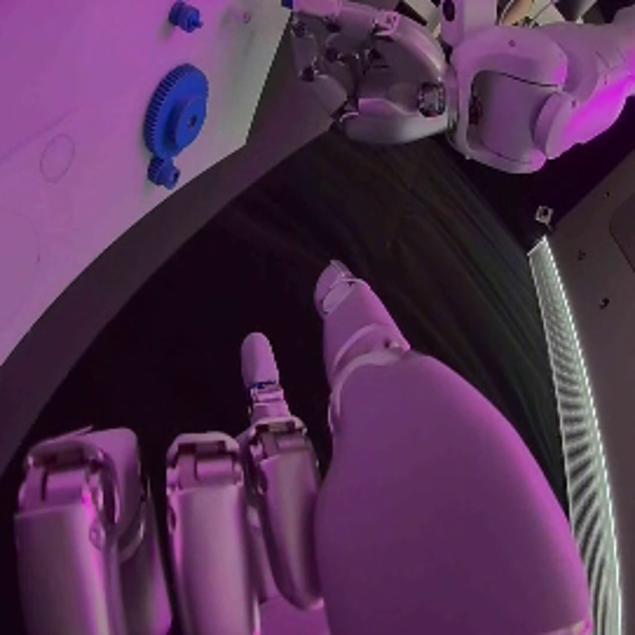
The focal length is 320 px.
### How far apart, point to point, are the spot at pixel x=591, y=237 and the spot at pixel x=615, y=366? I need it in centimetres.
117cm.

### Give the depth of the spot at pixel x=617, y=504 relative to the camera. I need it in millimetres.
906mm.

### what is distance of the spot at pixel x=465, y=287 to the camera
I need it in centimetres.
139cm.

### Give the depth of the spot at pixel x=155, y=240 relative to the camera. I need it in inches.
13in.

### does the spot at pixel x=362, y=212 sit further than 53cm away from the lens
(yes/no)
Yes.

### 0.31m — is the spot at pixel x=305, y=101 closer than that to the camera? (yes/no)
No.

